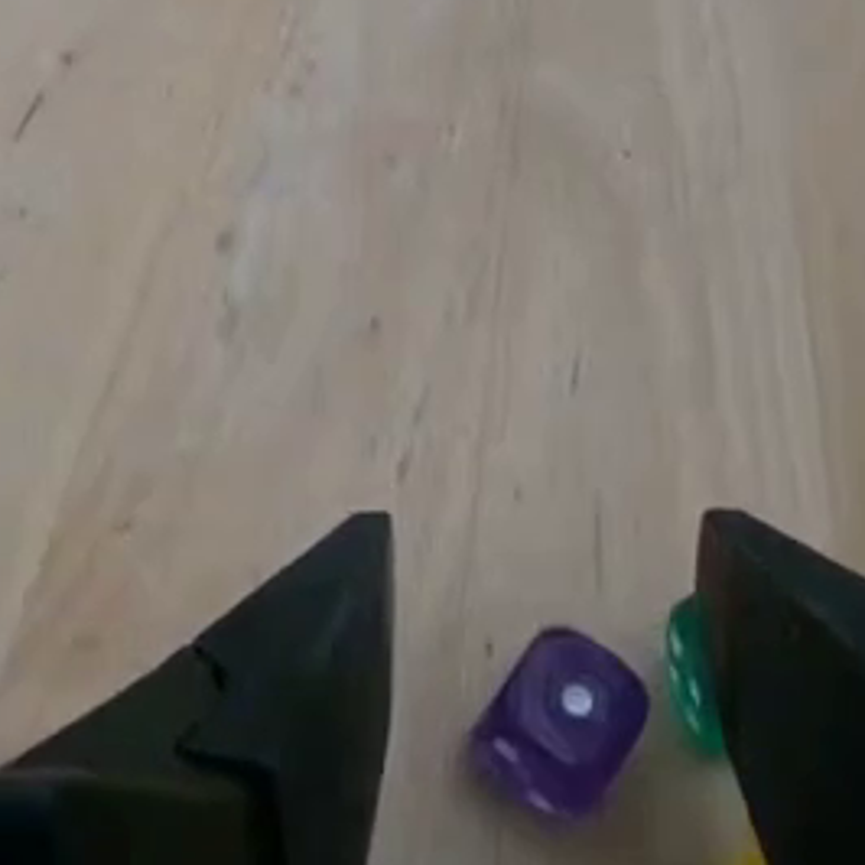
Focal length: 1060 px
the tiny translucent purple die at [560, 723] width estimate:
1.4cm
